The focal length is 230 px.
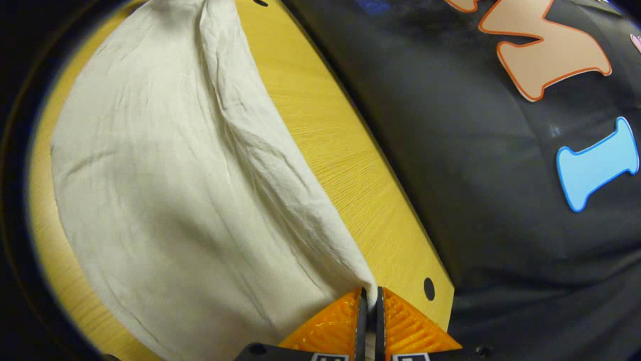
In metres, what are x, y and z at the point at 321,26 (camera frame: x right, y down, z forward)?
(-0.027, -0.457, 0.476)

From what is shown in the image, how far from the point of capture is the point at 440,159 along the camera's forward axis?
414 millimetres

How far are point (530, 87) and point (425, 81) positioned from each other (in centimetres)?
22.7

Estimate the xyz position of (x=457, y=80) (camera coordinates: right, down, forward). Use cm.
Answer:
(25.9, -23.9, 35.9)

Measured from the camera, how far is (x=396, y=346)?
0.067m

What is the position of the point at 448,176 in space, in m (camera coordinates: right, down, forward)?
(0.257, -0.013, 0.413)

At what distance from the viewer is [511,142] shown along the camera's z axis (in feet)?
1.062

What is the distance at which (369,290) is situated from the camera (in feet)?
0.405

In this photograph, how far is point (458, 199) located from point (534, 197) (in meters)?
0.177

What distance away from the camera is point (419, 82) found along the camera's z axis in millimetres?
405

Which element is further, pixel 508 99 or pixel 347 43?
pixel 347 43

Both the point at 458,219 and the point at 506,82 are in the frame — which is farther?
the point at 458,219

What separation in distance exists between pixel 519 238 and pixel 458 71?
43.3cm

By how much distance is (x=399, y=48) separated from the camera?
1.342 feet

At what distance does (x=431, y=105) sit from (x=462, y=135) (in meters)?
0.095

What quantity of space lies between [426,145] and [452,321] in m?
0.614

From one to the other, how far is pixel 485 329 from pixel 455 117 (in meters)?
0.721

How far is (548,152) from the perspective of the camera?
0.281 metres

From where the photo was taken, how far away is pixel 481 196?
1.244 ft

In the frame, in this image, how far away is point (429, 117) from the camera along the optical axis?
1.336 ft

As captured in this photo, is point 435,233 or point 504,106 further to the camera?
point 435,233
